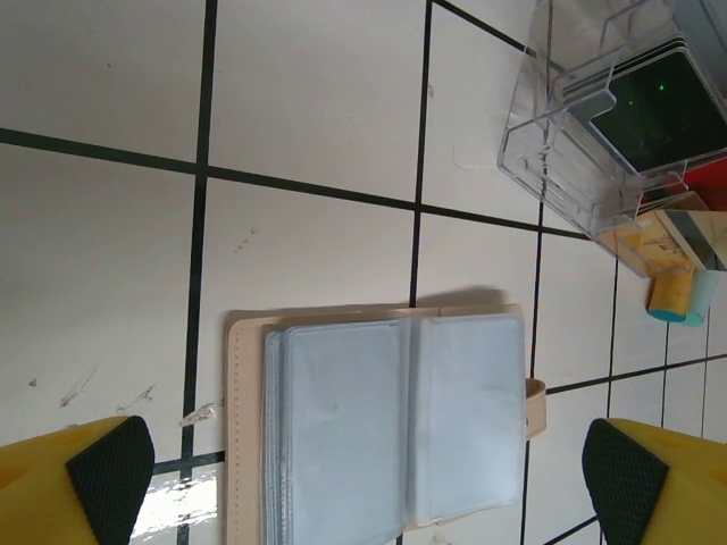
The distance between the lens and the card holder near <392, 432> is 0.193 metres.
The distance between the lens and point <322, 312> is 0.181 metres.
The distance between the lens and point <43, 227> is 0.126 metres.
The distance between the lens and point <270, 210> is 0.167 metres.
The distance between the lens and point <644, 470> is 0.074 metres.
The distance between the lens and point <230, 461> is 0.157 metres.
